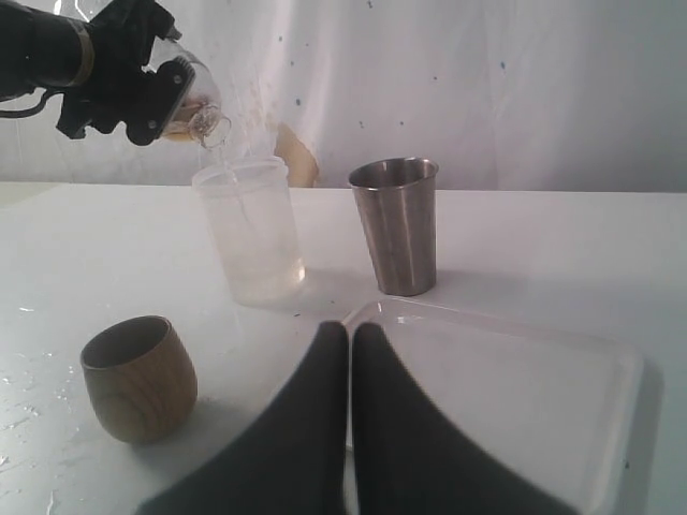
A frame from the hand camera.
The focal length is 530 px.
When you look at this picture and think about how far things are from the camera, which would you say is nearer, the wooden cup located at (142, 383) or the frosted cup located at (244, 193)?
The wooden cup.

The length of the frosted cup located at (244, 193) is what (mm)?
Around 157 mm.

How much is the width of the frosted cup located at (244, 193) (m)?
Around 0.086 m.

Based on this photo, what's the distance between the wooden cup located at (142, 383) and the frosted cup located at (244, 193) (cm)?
Around 20.6 cm.

